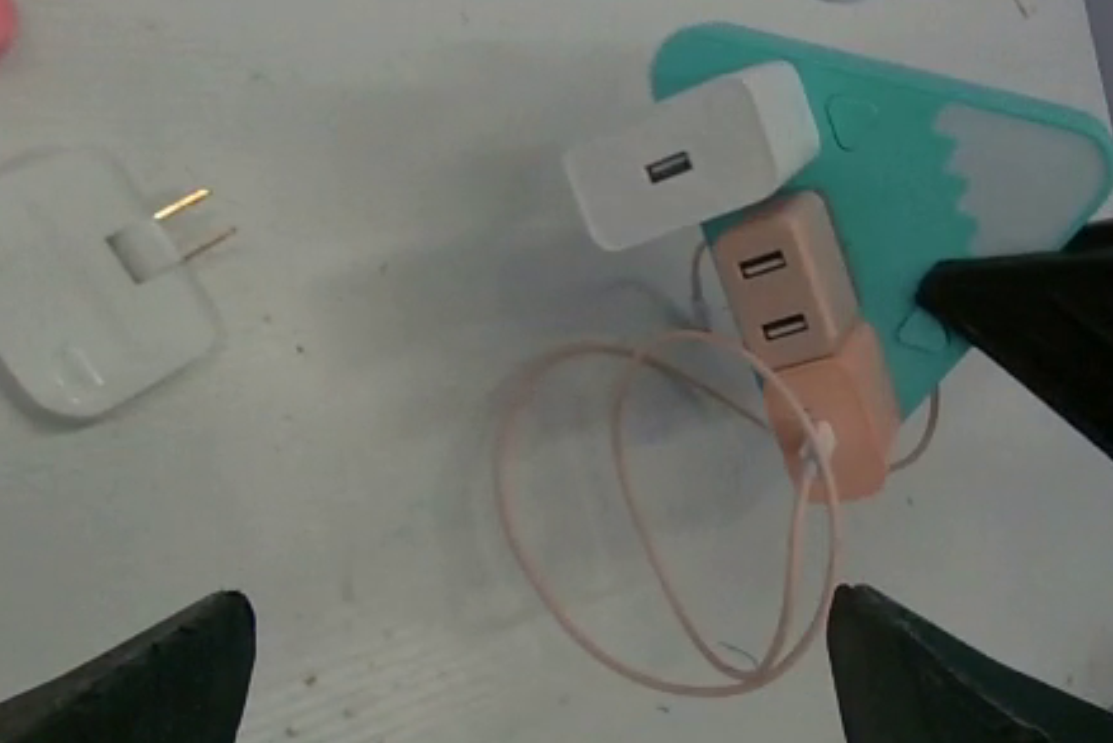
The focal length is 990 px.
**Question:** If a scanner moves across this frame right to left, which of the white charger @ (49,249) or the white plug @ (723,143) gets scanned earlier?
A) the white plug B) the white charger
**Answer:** A

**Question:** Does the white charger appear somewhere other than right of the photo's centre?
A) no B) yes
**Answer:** B

